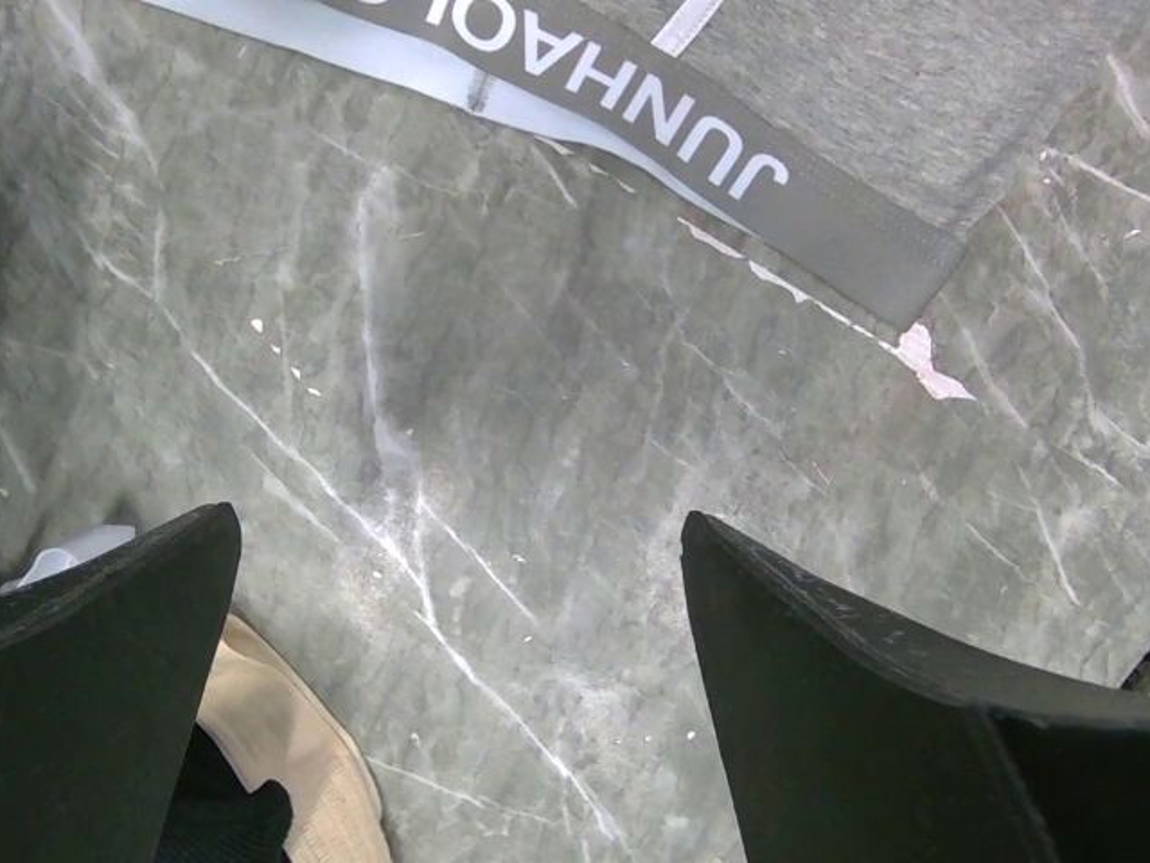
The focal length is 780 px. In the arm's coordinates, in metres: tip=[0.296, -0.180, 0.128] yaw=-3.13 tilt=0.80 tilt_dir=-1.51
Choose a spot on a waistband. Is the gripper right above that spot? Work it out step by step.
Waistband: pixel (663, 126)
Spot straight below the gripper: (487, 457)
Error right in the picture ≈ 0.056 m
Error up in the picture ≈ 0.108 m
Picture right, in the arm's axes = (cos(yaw), sin(yaw)) = (cos(-3.13), sin(-3.13)) = (-1.000, -0.012)
Picture up, in the arm's axes = (-sin(yaw), cos(yaw)) = (0.012, -1.000)
Move = error right × picture right + error up × picture up = 0.056 × (-1.000, -0.012) + 0.108 × (0.012, -1.000) = (-0.055, -0.109) m
Goal = tip + move = (0.296, -0.180) + (-0.055, -0.109) = (0.241, -0.289) m
Distance to move = √((-0.055)² + (-0.109)²) = 0.122 m
Lined up (within 0.02 m)? 0.122 ≥ 0.02, so no
